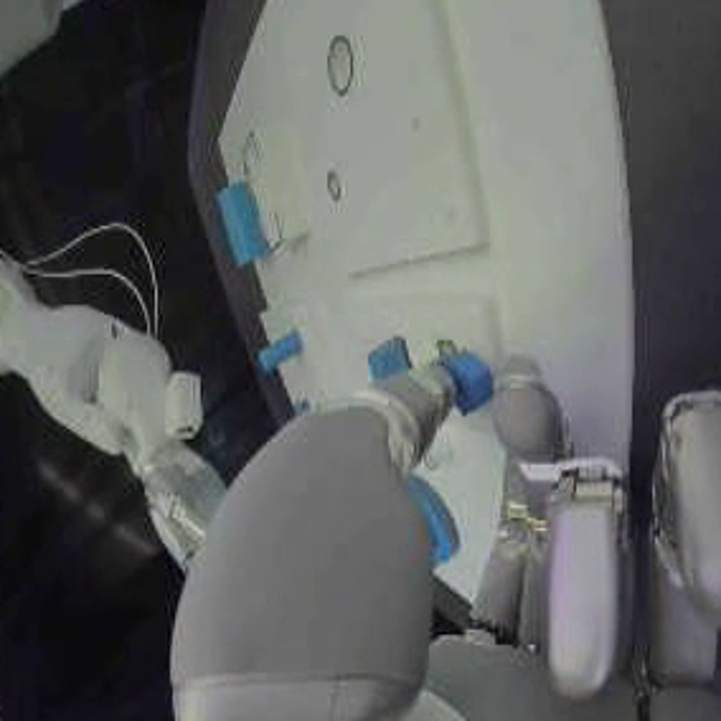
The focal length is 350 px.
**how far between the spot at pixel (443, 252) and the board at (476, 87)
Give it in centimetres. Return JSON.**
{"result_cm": 5.0}

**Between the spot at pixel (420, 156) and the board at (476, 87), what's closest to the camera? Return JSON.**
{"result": "board at (476, 87)"}

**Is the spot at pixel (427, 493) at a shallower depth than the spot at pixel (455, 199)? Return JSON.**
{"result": false}

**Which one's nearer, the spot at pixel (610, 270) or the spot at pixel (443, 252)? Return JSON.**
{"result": "spot at pixel (610, 270)"}

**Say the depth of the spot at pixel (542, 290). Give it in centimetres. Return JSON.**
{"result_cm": 10.5}

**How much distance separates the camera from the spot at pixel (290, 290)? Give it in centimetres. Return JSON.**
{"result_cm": 31.0}

